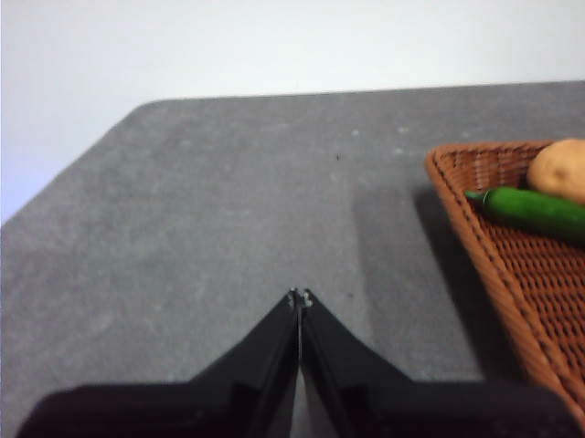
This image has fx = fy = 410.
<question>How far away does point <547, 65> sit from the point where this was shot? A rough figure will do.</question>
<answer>0.73 m.</answer>
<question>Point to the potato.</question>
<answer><559, 170></answer>
